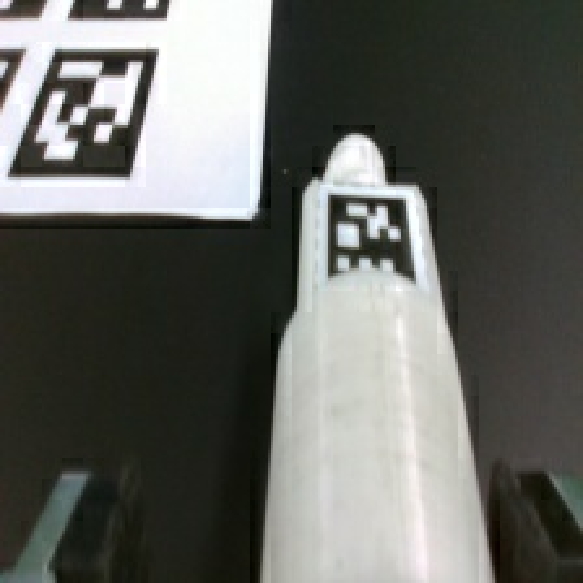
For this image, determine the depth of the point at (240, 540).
Around 4.2 inches.
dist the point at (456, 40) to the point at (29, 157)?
Around 7.0 inches.
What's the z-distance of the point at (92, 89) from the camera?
Around 6.8 inches.
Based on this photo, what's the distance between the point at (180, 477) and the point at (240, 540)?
Around 0.8 inches.
